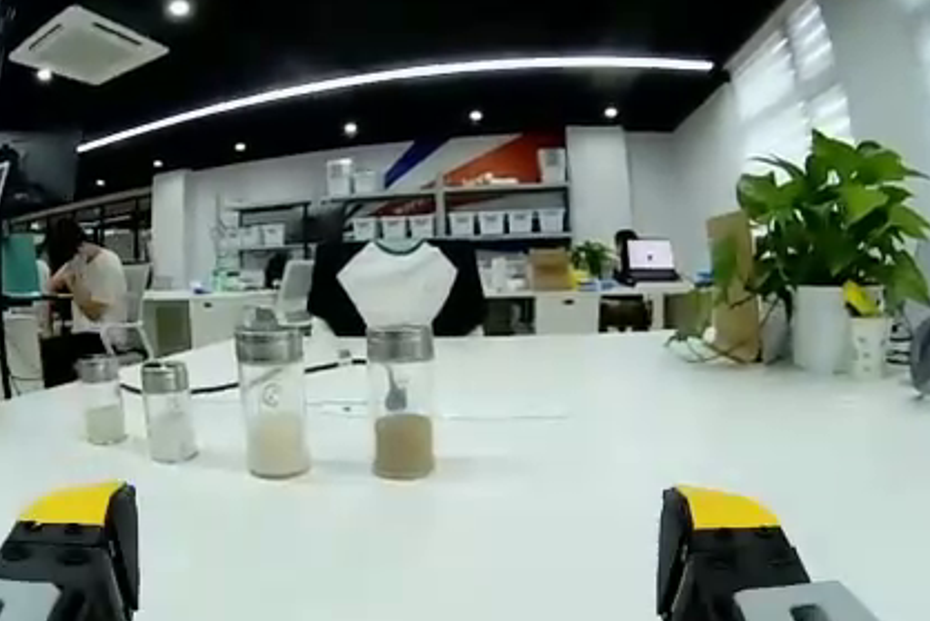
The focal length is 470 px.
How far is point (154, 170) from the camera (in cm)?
583.3
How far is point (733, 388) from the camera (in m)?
0.48
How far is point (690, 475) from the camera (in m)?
0.29
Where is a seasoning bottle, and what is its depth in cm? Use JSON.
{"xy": [399, 350], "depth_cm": 35.0}
